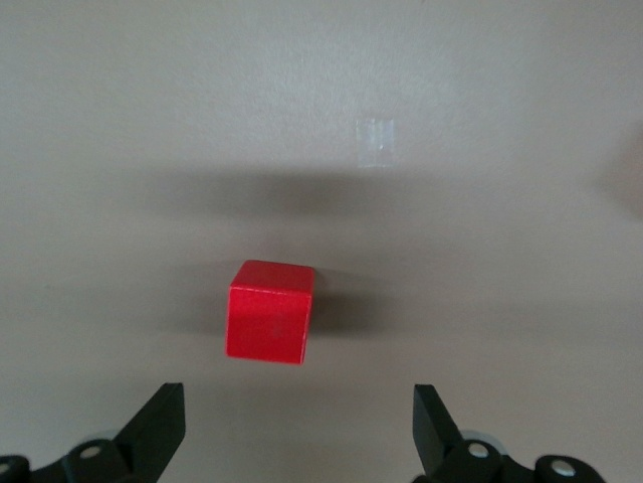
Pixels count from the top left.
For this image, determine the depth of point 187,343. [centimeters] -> 29.1cm
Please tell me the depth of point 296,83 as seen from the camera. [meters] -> 0.244m
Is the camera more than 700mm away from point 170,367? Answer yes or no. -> No
